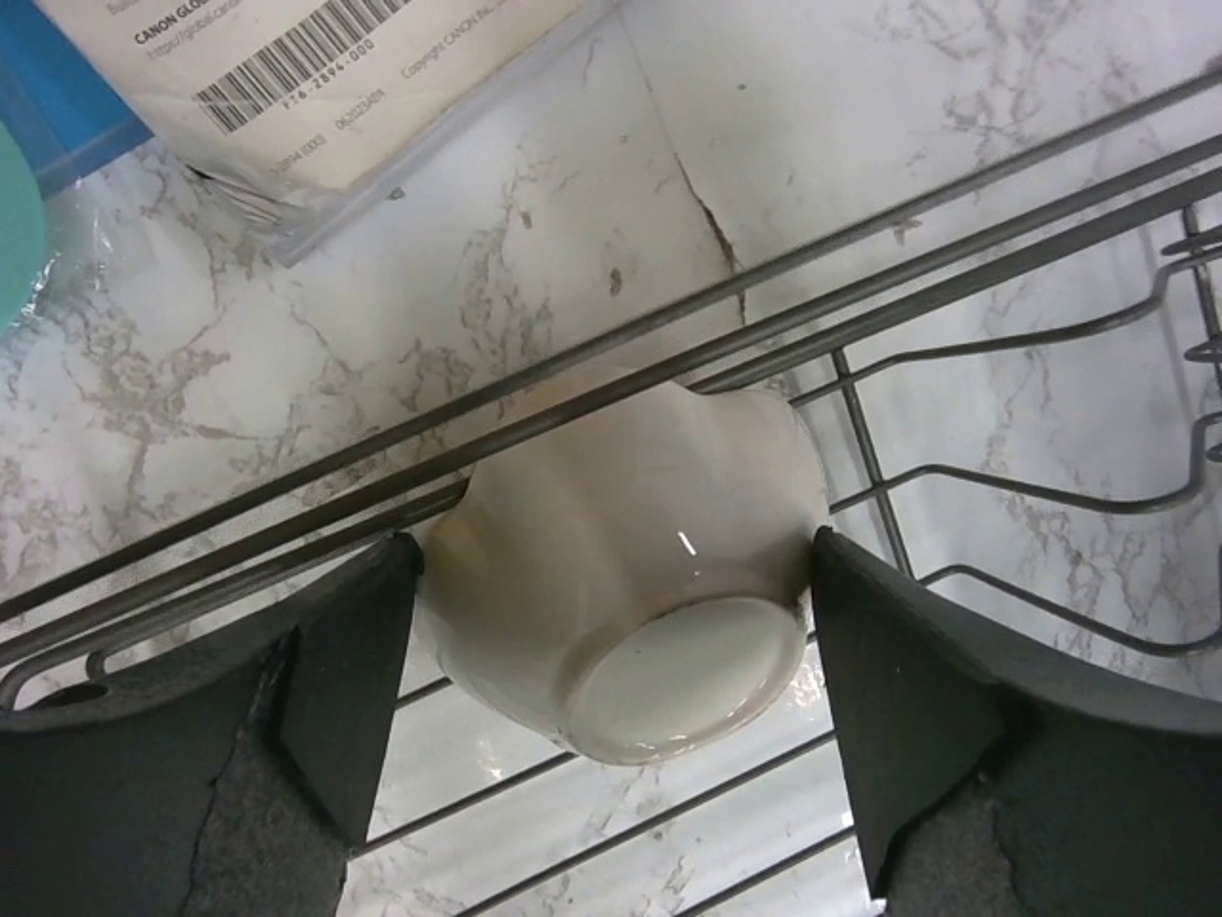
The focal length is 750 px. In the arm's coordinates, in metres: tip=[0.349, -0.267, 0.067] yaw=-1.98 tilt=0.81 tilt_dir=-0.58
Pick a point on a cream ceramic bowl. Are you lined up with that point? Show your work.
Cream ceramic bowl: at (617, 564)
Where the gripper would land, going straight down: (613, 555)
Gap right in the picture ≈ -0.003 m
Gap up in the picture ≈ 0.003 m
Picture right, in the arm's axes = (cos(yaw), sin(yaw)) = (cos(-1.98), sin(-1.98)) = (-0.398, -0.917)
Picture up, in the arm's axes = (-sin(yaw), cos(yaw)) = (0.917, -0.398)
Move = gap right · picture right + gap up · picture up = -0.003 · (-0.398, -0.917) + 0.003 · (0.917, -0.398) = (0.004, 0.002) m
New position = tip + move = (0.349, -0.267) + (0.004, 0.002) = (0.353, -0.265) m
Length of the move = √(0.004² + 0.002²) = 0.004 m
Lined up (within 0.02 m)? 0.004 < 0.02, so yes
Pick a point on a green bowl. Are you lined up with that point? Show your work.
Green bowl: at (23, 218)
Where the gripper would land, going straight down: (613, 555)
Gap right in the picture ≈ -0.125 m
Gap up in the picture ≈ 0.071 m
Picture right, in the arm's axes = (cos(yaw), sin(yaw)) = (cos(-1.98), sin(-1.98)) = (-0.398, -0.917)
Picture up, in the arm's axes = (-sin(yaw), cos(yaw)) = (0.917, -0.398)
Move = gap right · picture right + gap up · picture up = -0.125 · (-0.398, -0.917) + 0.071 · (0.917, -0.398) = (0.115, 0.086) m
New position = tip + move = (0.349, -0.267) + (0.115, 0.086) = (0.464, -0.181) m
Length of the move = √(0.115² + 0.086²) = 0.144 m
Lined up (within 0.02 m)? 0.144 ≥ 0.02, so no
